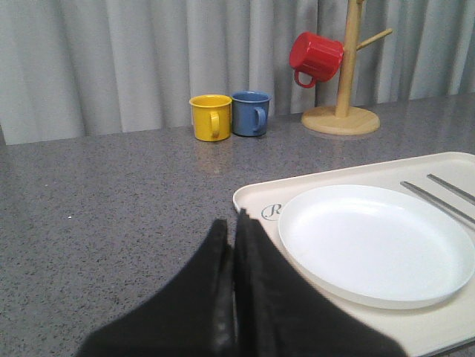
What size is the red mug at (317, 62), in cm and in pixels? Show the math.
True size ≈ 8.9 cm
Opposite edges: (290, 54), (337, 69)
Apparent size = √((337 − 290)² + (69 − 54)²) = 49 px
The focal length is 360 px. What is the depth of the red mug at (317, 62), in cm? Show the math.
Depth = focal length × true size / apparent size = 360 × 8.9 / 49 = 65.4 cm
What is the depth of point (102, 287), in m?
0.329
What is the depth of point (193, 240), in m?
0.387
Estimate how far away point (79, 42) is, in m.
0.624
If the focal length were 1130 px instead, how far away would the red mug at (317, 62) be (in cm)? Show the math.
Depth = focal length × true size / apparent size = 1130 × 8.9 / 49 = 205.2 cm
